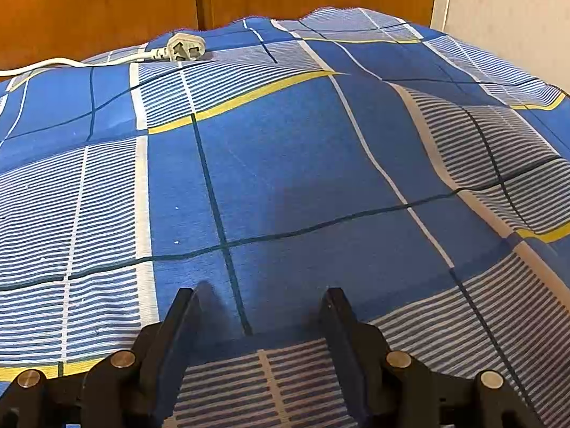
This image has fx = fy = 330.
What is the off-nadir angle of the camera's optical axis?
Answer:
Roughly 42°.
